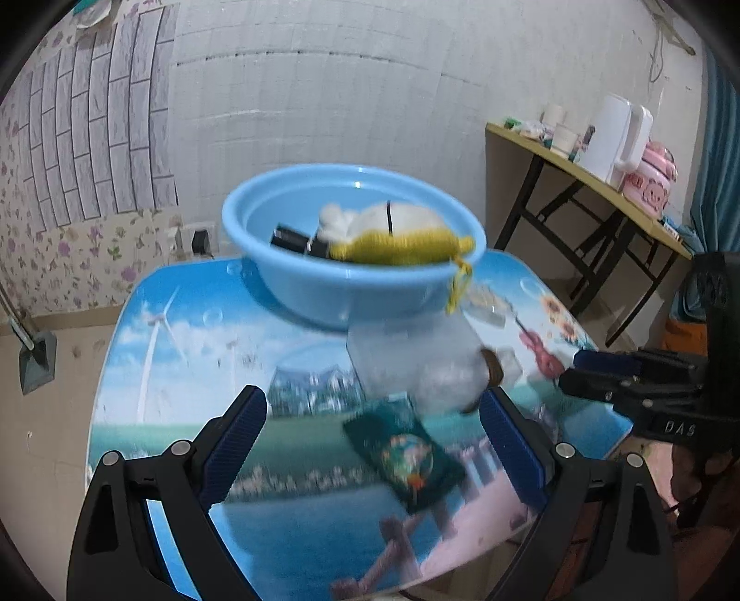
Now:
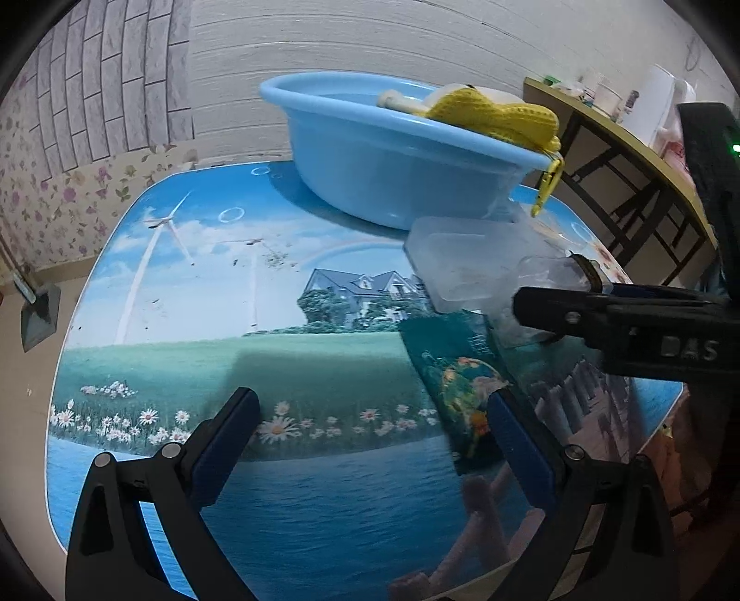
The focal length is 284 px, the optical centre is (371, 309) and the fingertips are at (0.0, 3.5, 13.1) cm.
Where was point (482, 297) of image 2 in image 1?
[403, 387]
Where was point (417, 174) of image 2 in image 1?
[347, 296]
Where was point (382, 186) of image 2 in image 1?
[324, 302]
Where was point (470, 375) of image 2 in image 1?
[401, 446]
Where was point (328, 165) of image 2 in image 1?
[280, 285]
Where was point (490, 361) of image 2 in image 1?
[415, 433]
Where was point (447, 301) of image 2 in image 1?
[374, 392]
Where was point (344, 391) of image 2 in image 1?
[297, 459]
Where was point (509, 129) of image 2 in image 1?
[416, 255]
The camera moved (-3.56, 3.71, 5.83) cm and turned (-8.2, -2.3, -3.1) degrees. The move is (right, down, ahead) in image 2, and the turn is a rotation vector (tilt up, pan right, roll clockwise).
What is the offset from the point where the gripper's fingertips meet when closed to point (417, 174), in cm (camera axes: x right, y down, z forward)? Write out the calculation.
Match in image 1: (347, 296)
Lens distortion: too large to triangulate
Depth by eye: about 14.9 cm
Right of the camera: about 2.6 cm
Down from the camera: about -7.8 cm
From the fingertips = (right, down, depth) - fingertips = (2.6, -7.8, 14.9) - (0.0, 3.5, 13.1) = (2.6, -11.3, 1.8) cm
Between the fingers? no
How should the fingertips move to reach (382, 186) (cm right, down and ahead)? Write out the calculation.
Match in image 1: (324, 302)
Lens distortion: too large to triangulate
Depth by eye: about 16.3 cm
Right of the camera: about 0.6 cm
Down from the camera: about -7.6 cm
From the fingertips = (right, down, depth) - fingertips = (0.6, -7.6, 16.3) - (0.0, 3.5, 13.1) = (0.6, -11.1, 3.2) cm
Between the fingers? no
